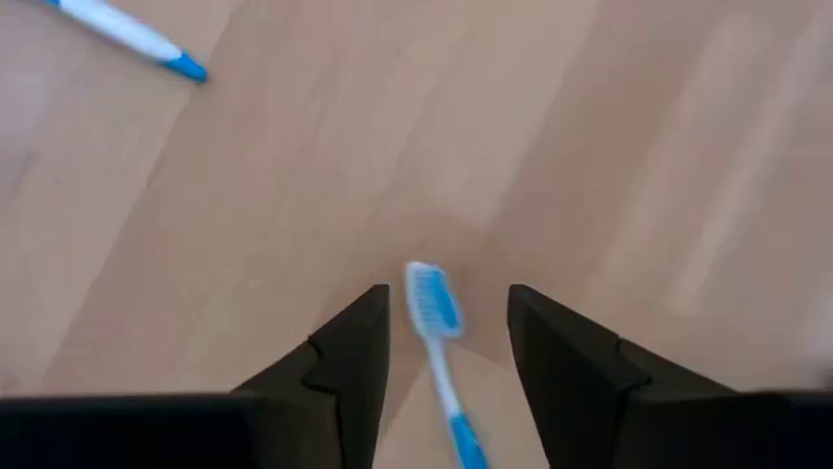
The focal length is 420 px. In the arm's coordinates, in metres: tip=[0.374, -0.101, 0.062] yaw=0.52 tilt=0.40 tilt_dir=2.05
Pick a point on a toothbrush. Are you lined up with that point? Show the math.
Toothbrush: pixel (430, 298)
Going straight down, the gripper lands at: (436, 281)
Error right in the image ≈ -0.003 m
Error up in the image ≈ -0.007 m
Image right, in the arm's axes = (cos(yaw), sin(yaw)) = (cos(0.52), sin(0.52)) = (0.868, 0.497)
Image up, in the arm's axes = (-sin(yaw), cos(yaw)) = (-0.497, 0.868)
Move = error right × image right + error up × image up = -0.003 × (0.868, 0.497) + (-0.007) × (-0.497, 0.868) = (0.001, -0.008) m
Goal = tip + move = (0.374, -0.101) + (0.001, -0.008) = (0.375, -0.109) m
Distance to move = √(0.001² + (-0.008)²) = 0.008 m
Lined up (within 0.02 m)? 0.008 < 0.02, so yes
